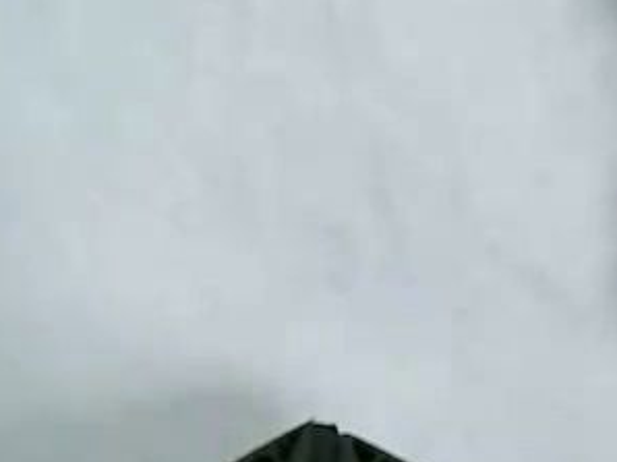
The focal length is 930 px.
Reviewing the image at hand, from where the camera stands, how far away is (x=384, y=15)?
0.149m

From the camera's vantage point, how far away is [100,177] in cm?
14.9

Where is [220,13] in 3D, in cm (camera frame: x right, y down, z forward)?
(-1.4, -3.4, 15.2)

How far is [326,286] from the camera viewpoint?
141mm

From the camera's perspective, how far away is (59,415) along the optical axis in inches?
5.56

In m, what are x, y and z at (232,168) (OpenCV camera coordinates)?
(-0.012, -0.009, 0.147)

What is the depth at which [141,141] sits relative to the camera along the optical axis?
5.88 inches

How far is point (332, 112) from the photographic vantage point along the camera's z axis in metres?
0.146

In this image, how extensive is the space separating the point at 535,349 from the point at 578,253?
0.016 meters

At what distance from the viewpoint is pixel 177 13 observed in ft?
0.502

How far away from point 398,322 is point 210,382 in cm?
3.0

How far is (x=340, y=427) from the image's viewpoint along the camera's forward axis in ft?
0.444

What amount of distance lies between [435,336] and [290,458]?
0.101 feet

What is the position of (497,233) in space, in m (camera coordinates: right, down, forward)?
(0.028, 0.000, 0.139)

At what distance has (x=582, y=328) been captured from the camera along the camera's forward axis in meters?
0.134

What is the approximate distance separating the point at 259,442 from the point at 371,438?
0.054 feet
